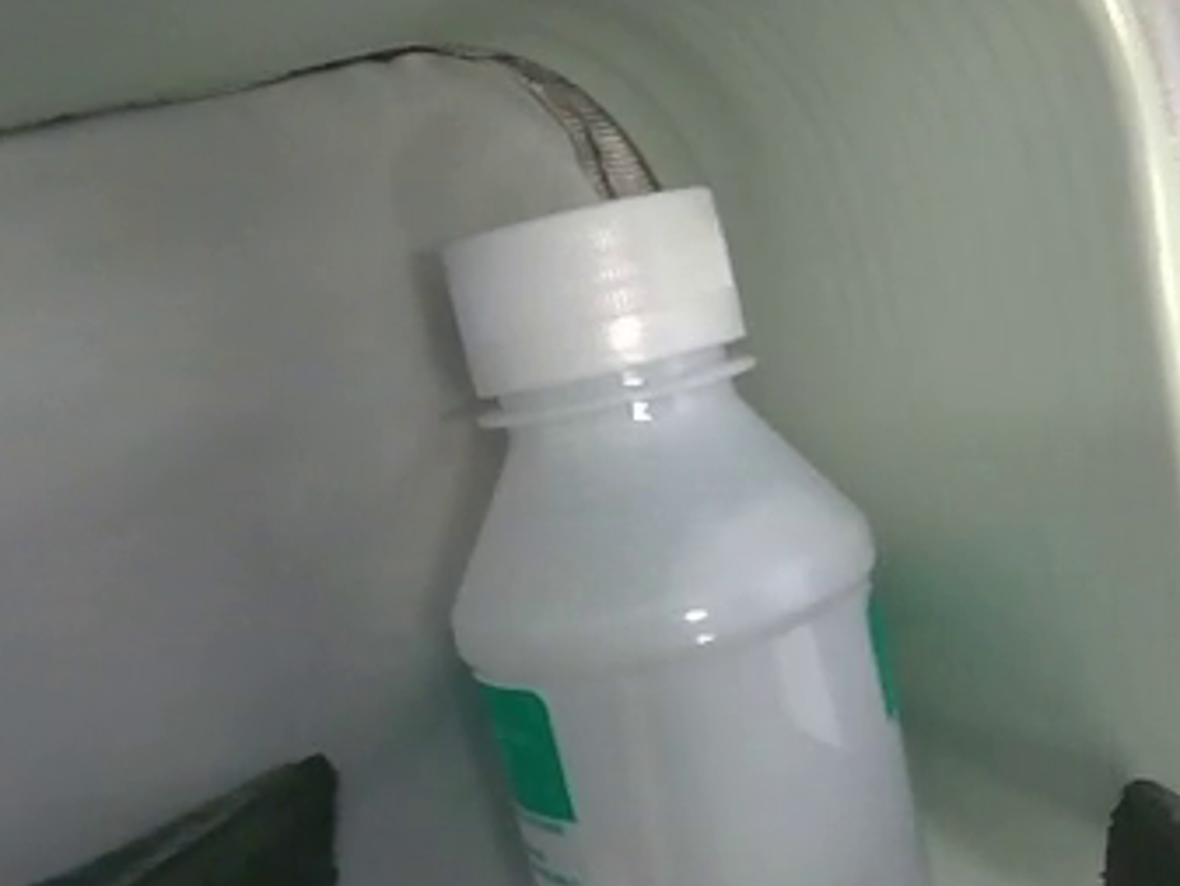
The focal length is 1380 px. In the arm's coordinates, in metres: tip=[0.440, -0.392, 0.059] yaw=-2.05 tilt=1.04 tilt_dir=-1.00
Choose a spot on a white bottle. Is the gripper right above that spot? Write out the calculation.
White bottle: at (670, 646)
Going straight down, the gripper lands at: (714, 802)
Error right in the picture ≈ -0.012 m
Error up in the picture ≈ 0.017 m
Picture right, in the arm's axes = (cos(yaw), sin(yaw)) = (cos(-2.05), sin(-2.05)) = (-0.461, -0.887)
Picture up, in the arm's axes = (-sin(yaw), cos(yaw)) = (0.887, -0.461)
Move = error right × picture right + error up × picture up = -0.012 × (-0.461, -0.887) + 0.017 × (0.887, -0.461) = (0.021, 0.003) m
Goal = tip + move = (0.440, -0.392) + (0.021, 0.003) = (0.461, -0.389) m
Length of the move = √(0.021² + 0.003²) = 0.021 m
Lined up (within 0.02 m)? 0.021 ≥ 0.02, so no
